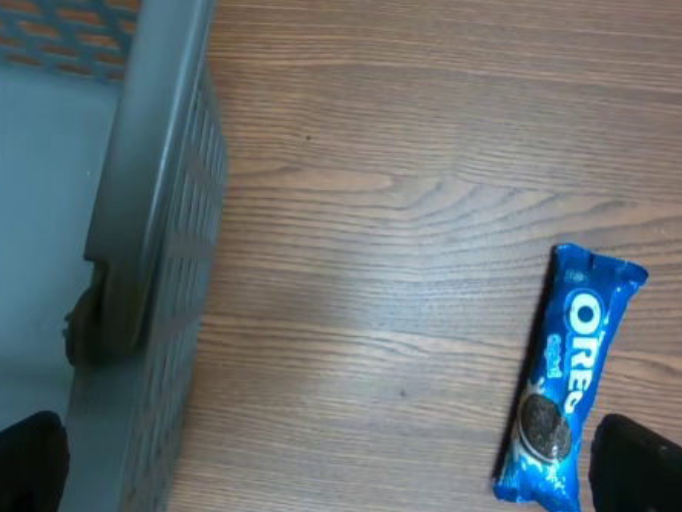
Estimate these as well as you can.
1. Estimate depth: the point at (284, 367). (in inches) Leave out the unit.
15.1
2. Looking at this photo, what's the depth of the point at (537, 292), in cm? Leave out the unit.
40.0
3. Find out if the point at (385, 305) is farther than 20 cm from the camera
yes
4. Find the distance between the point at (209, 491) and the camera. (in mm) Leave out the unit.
375
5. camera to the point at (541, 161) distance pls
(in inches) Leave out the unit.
15.9
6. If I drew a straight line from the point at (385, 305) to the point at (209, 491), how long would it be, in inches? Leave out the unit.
7.8
